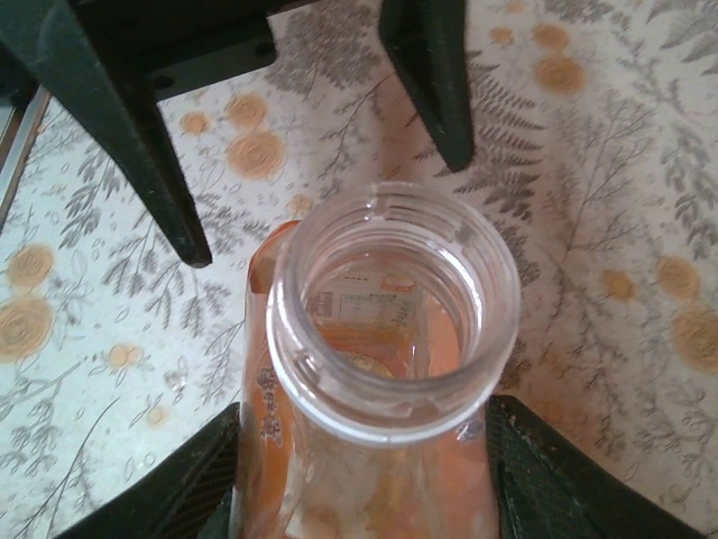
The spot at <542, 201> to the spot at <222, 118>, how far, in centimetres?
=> Best guess: 23.3 cm.
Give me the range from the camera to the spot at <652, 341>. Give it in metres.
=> It's about 0.255 m away.
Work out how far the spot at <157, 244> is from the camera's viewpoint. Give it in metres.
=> I'd estimate 0.277 m.
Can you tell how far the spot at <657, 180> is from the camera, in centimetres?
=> About 29.9 cm.
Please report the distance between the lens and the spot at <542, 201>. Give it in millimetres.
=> 291 mm.
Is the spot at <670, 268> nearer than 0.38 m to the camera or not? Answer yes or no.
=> yes
